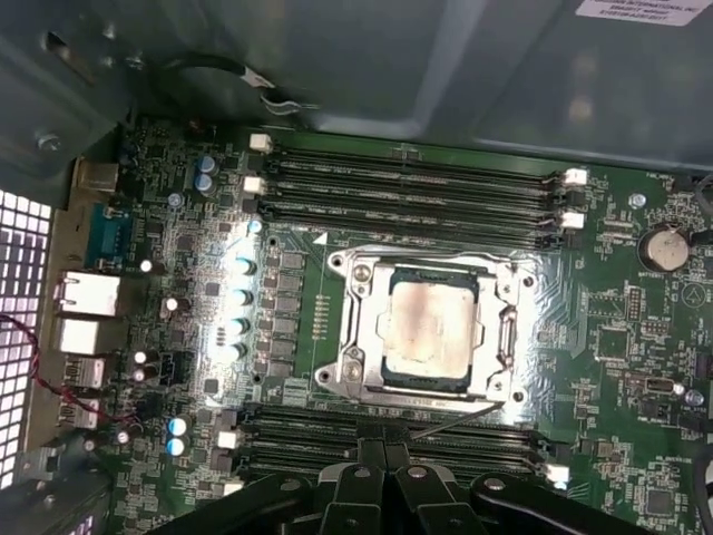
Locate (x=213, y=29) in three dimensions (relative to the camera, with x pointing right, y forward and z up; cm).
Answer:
(-4.9, 15.2, 8.5)

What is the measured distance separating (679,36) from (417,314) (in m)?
0.137

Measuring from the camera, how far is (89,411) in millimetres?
179

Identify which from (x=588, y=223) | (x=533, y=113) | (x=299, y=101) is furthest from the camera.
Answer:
(x=588, y=223)

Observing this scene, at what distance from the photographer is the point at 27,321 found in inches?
6.80

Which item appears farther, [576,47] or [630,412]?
[630,412]

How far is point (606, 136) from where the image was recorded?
0.196 m

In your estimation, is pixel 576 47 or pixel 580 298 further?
pixel 580 298

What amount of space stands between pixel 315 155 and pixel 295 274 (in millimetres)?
60

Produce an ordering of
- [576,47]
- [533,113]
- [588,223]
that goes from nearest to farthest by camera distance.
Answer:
[576,47] → [533,113] → [588,223]

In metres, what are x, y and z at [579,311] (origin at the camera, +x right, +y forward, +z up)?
(0.113, 0.220, -0.019)

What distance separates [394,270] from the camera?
0.216 m

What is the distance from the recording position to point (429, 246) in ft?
0.720

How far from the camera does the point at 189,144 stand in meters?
0.222

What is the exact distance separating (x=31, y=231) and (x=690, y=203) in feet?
0.998

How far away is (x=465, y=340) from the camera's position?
0.210m

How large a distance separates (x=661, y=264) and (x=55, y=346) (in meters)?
0.283

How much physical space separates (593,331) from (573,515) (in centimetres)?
14.6

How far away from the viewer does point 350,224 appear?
218mm

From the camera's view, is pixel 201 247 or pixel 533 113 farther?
pixel 201 247

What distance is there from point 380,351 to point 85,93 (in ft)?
0.513

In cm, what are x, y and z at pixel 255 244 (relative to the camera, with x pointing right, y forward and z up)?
(-4.9, 21.9, 1.5)

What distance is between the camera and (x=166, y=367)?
206mm
